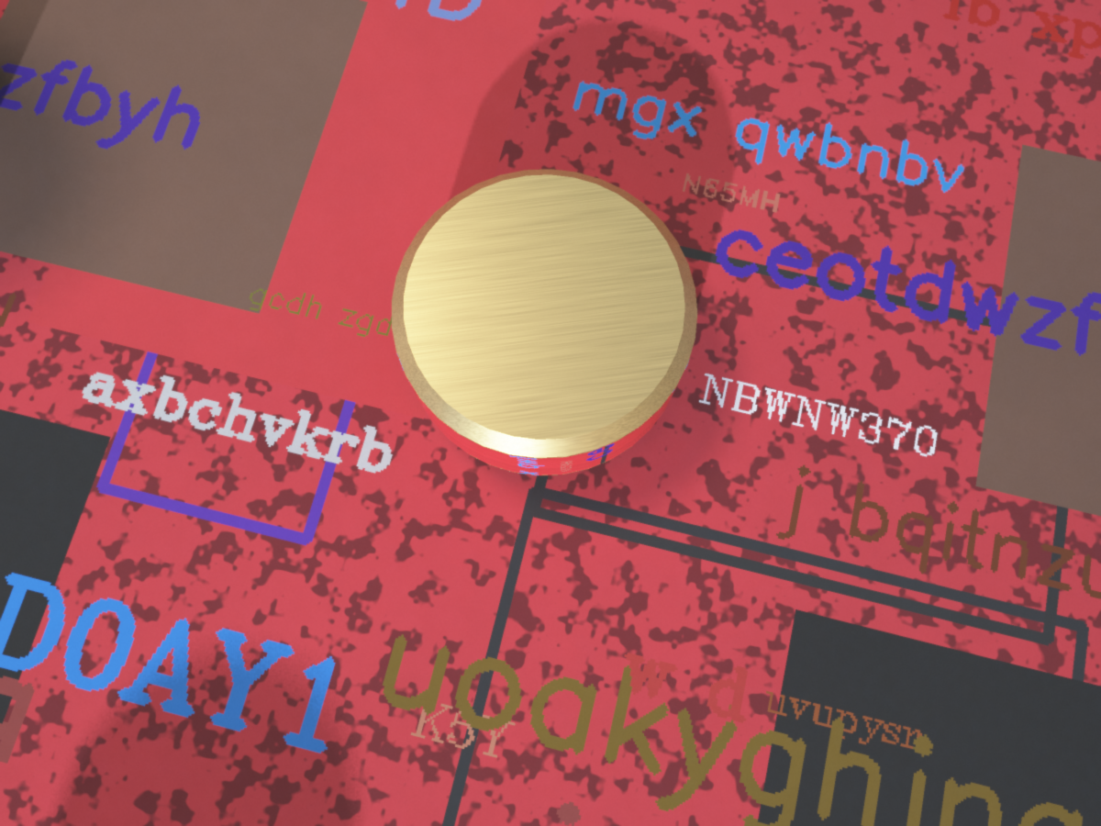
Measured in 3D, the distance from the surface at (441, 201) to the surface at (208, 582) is 0.137 m.
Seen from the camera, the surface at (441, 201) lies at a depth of 0.292 m.
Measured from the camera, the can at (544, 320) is 0.245 m away.
